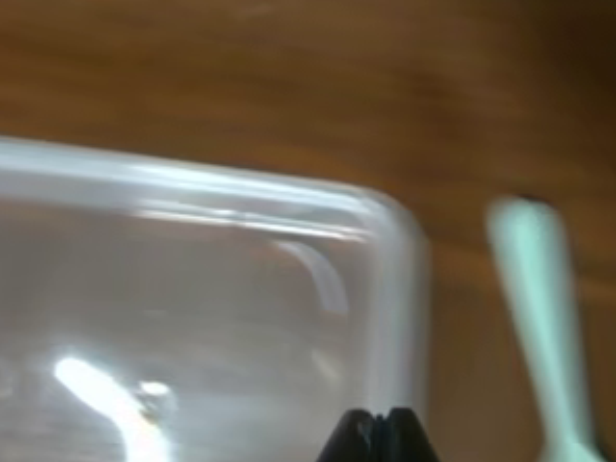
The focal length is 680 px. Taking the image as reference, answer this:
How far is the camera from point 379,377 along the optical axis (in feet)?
0.962

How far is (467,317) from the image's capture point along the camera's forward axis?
0.291 m

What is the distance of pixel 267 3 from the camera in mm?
298

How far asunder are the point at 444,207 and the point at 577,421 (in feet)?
0.362

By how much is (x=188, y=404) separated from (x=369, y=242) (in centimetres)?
10.5

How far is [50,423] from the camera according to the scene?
303mm

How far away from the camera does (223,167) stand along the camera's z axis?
299mm

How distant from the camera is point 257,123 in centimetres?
29.9

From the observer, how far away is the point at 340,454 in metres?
0.082

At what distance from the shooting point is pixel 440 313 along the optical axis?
0.957ft

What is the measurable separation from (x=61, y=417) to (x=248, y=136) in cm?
14.5

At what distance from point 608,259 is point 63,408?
24.6 centimetres

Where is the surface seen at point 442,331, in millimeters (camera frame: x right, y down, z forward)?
(59, 44, 292)

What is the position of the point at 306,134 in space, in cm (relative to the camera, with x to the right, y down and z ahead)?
(0.0, -4.2, 29.7)

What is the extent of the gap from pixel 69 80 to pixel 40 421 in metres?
0.148

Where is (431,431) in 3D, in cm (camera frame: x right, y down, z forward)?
(5.4, 8.7, 29.1)

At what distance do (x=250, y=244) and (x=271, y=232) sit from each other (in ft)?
0.035

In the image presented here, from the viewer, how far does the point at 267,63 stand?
298 mm
